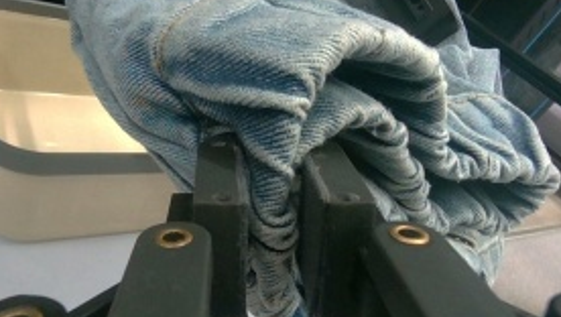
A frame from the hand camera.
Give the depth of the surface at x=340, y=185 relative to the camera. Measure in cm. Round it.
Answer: 9 cm
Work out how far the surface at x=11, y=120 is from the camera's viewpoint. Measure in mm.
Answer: 359 mm
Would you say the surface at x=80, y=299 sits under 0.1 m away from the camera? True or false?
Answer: false
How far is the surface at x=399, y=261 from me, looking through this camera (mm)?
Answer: 71 mm
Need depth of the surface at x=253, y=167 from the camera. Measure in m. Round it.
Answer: 0.10 m
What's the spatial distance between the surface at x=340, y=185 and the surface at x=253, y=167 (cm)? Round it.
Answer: 2 cm
